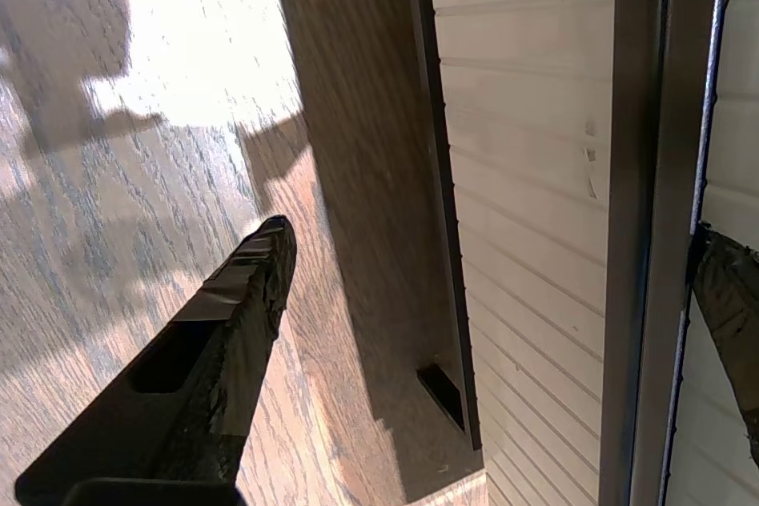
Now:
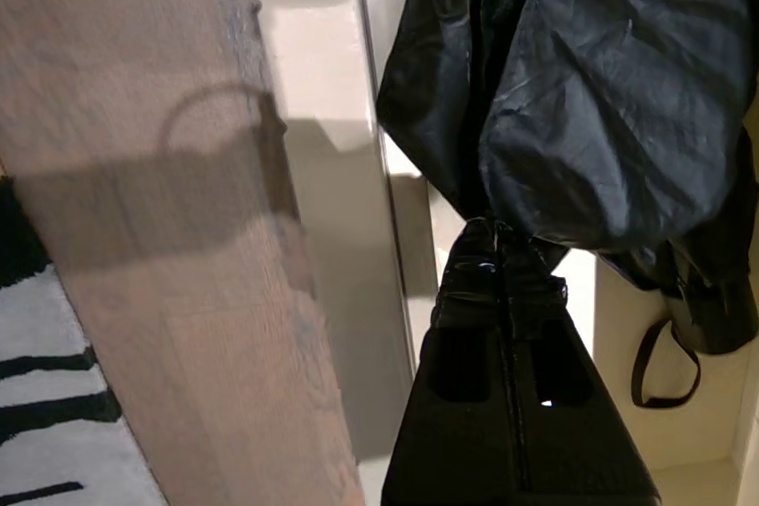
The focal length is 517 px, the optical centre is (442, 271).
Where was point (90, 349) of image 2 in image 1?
out of view
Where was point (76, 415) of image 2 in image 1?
out of view
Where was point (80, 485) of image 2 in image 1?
out of view
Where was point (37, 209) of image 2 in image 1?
out of view
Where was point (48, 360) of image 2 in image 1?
out of view
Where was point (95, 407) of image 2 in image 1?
out of view
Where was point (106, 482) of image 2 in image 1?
out of view
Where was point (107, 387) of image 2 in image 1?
out of view
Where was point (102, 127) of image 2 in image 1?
out of view
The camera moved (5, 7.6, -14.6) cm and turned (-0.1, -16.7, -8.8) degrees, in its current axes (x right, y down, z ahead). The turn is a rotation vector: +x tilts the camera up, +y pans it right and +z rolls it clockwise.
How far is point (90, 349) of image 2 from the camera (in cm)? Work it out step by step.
Match in image 1: out of view, so can't triangulate
Depth by eye ≈ 56.0 cm
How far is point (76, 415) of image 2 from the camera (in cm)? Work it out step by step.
Match in image 1: out of view, so can't triangulate
Depth by eye ≈ 58.6 cm
